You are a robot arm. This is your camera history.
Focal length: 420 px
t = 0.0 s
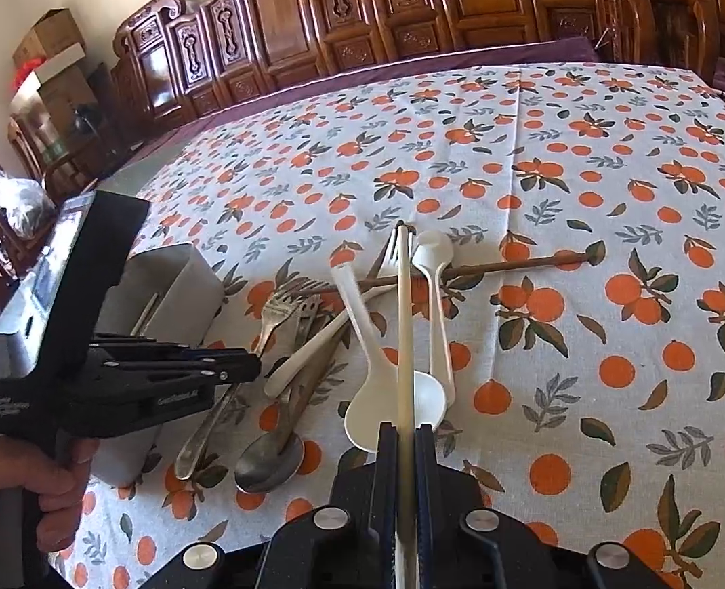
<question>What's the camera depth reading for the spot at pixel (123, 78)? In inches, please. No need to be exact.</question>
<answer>64 inches</answer>
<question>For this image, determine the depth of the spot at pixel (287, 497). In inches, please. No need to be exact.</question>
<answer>8 inches</answer>
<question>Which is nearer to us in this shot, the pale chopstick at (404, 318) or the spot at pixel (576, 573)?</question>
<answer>The spot at pixel (576, 573)</answer>
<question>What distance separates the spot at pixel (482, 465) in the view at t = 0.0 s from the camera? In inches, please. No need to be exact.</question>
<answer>7 inches</answer>
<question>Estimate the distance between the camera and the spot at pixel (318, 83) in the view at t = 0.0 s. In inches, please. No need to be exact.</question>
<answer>49 inches</answer>
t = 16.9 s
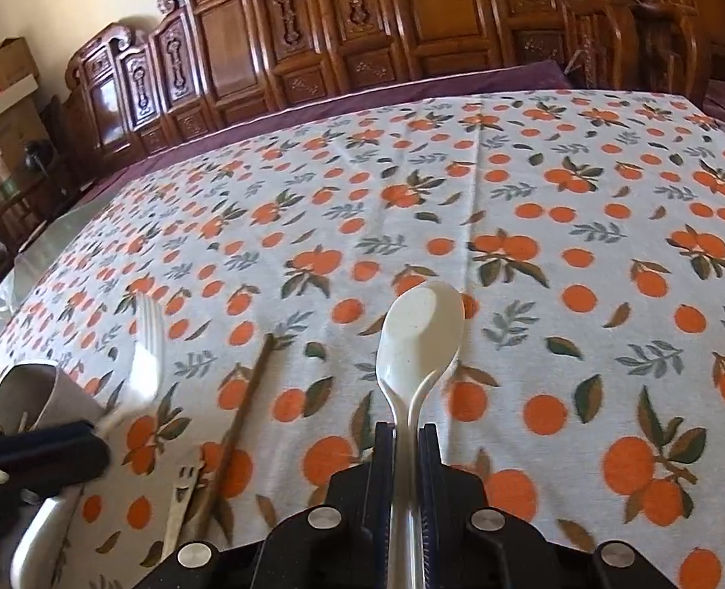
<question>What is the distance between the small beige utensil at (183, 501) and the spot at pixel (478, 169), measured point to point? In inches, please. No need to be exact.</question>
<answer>13 inches</answer>
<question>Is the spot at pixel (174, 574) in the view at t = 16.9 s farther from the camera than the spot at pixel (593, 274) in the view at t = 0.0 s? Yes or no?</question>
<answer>No</answer>
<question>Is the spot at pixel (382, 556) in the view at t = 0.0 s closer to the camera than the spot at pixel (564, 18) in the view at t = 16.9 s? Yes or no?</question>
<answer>Yes</answer>
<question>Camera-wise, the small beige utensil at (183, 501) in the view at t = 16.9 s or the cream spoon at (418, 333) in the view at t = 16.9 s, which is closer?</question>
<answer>The cream spoon</answer>
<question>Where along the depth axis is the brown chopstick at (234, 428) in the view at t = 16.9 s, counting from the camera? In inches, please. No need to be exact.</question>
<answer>8 inches</answer>
